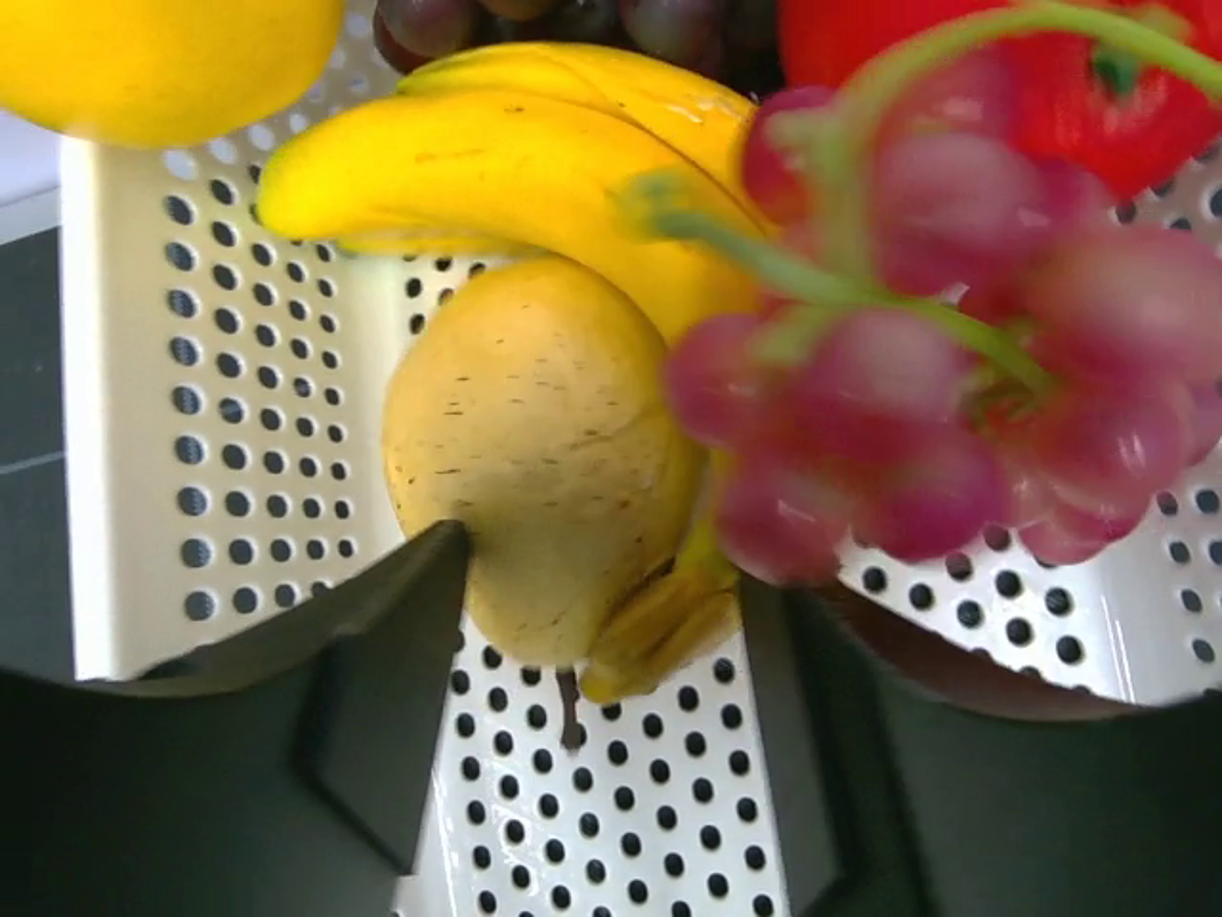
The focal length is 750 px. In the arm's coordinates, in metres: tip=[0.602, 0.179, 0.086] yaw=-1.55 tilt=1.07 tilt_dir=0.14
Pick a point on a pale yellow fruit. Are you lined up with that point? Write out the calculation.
Pale yellow fruit: at (527, 428)
Where the gripper would land if it went straight down: (599, 547)
Gap right in the picture: about -0.008 m
Gap up in the picture: about 0.019 m
Picture right, in the arm's axes = (cos(yaw), sin(yaw)) = (cos(-1.55), sin(-1.55)) = (0.021, -1.000)
Picture up, in the arm's axes = (-sin(yaw), cos(yaw)) = (1.000, 0.021)
Move = gap right * picture right + gap up * picture up = -0.008 * (0.021, -1.000) + 0.019 * (1.000, 0.021) = (0.019, 0.008) m
Goal = tip + move = (0.602, 0.179) + (0.019, 0.008) = (0.621, 0.187) m
Distance to move = sqrt(0.019^2 + 0.008^2) = 0.021 m
Lined up (within 0.02 m)? 0.021 >= 0.02, so no
